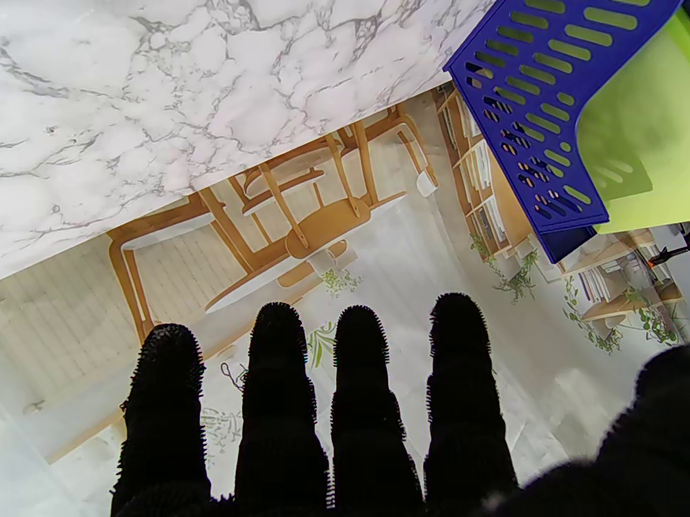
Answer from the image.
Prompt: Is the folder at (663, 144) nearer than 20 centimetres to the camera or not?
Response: No

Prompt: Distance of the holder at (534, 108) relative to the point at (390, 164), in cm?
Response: 33.2

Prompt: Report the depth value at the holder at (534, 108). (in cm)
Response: 41.8

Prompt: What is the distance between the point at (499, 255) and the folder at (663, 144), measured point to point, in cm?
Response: 49.9

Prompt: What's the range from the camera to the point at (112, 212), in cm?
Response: 37.6

